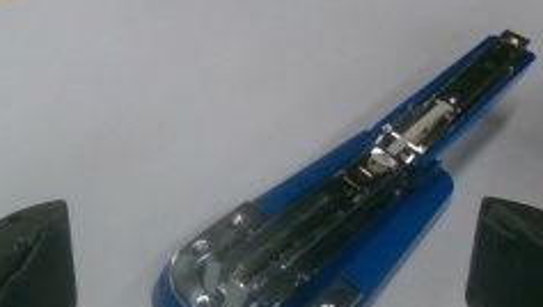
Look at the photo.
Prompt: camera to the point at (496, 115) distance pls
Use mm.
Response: It's 282 mm away.

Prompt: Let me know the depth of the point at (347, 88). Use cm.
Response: That's 27.8 cm.

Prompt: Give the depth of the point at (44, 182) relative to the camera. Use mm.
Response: The point at (44, 182) sits about 193 mm away.

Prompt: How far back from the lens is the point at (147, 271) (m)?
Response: It's about 0.173 m away.

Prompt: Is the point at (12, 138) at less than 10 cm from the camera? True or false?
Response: false

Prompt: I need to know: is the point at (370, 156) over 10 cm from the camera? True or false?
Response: true

